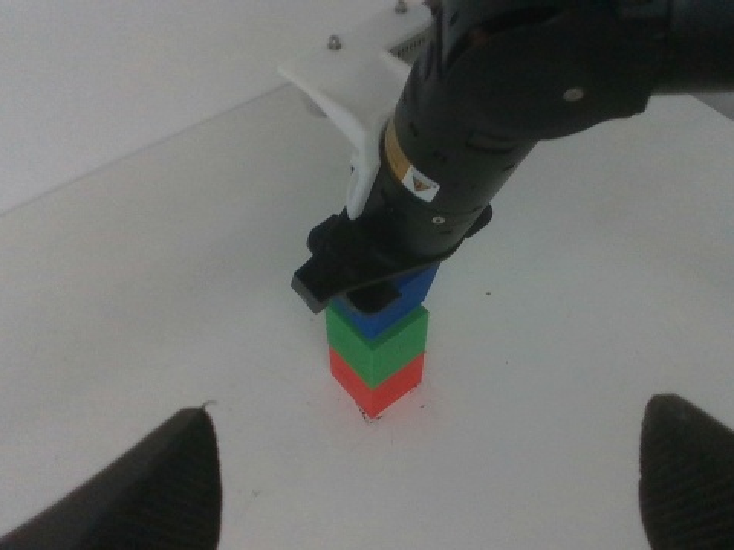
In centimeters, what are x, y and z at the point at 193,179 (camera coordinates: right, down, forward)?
(-16.6, -9.2, 67.9)

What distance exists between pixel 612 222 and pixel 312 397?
311mm

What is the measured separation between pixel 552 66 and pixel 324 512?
1.202 ft

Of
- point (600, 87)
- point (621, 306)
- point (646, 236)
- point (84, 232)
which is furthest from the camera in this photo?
point (84, 232)

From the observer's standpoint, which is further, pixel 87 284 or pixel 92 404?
pixel 87 284

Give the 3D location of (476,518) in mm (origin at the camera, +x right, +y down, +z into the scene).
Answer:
(75, 167, 469)

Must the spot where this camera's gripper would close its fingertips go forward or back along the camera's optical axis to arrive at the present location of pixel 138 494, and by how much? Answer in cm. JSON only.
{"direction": "back", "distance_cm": 2.9}

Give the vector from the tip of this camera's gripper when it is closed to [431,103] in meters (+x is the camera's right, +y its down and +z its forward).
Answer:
(0.011, -0.090, 0.127)

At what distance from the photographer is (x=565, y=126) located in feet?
0.710

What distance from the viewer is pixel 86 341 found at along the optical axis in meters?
0.575

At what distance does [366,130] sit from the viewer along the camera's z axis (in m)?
0.305

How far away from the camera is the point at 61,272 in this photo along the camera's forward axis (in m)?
0.619

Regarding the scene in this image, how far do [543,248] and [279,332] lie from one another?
9.48 inches

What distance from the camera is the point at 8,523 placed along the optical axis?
489mm

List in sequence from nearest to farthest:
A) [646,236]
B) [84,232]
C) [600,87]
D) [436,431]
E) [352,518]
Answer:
[600,87] < [352,518] < [436,431] < [646,236] < [84,232]

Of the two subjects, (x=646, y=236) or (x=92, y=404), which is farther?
(x=646, y=236)

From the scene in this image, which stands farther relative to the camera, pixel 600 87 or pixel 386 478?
pixel 386 478

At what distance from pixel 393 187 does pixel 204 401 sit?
30.3cm

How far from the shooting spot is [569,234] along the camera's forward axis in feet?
2.006

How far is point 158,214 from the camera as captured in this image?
654 millimetres

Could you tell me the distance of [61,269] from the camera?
622 millimetres

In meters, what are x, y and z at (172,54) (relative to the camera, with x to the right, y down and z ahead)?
(-0.180, -0.205, 0.660)

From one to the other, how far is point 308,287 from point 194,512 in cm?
23.2

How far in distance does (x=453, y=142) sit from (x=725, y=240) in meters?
0.449

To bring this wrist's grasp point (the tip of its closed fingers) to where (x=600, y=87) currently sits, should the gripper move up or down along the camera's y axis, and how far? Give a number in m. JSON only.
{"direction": "up", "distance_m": 0.085}

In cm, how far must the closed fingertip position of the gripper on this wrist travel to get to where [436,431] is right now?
40.2

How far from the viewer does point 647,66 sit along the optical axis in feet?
0.640
